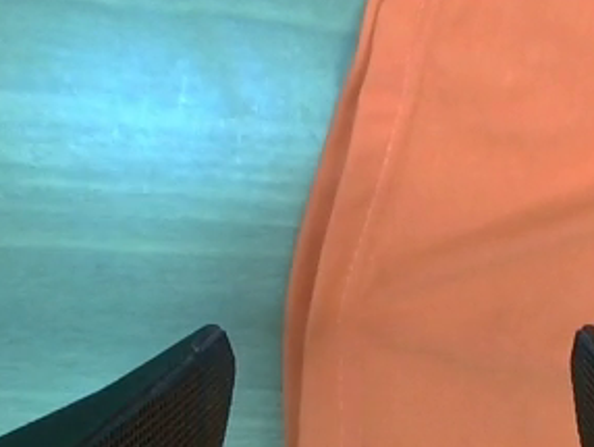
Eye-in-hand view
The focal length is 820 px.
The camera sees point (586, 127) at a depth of 23.2 cm.
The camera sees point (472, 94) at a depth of 23.2 cm.
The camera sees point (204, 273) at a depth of 23.5 cm.
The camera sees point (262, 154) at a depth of 23.4 cm.
